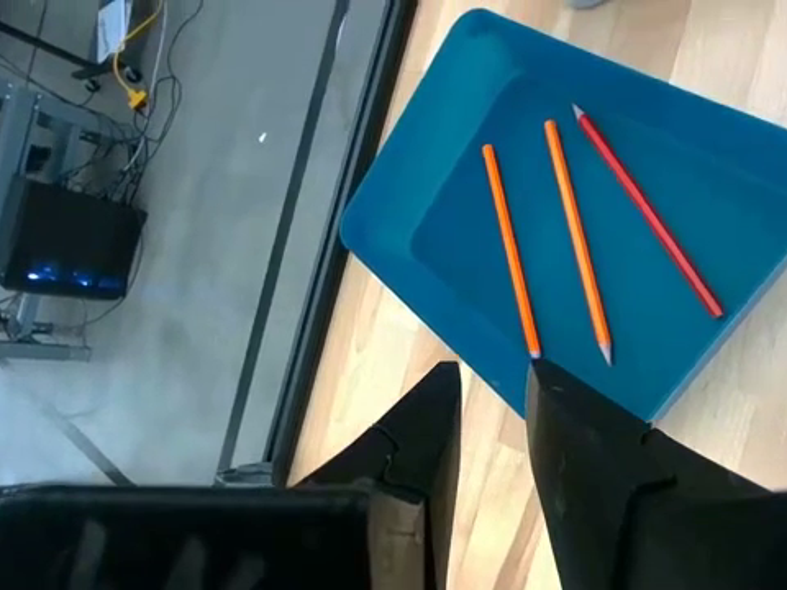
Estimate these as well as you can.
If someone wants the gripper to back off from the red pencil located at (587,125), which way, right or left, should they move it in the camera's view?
left
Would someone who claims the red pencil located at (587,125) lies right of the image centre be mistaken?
no
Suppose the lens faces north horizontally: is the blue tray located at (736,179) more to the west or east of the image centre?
east
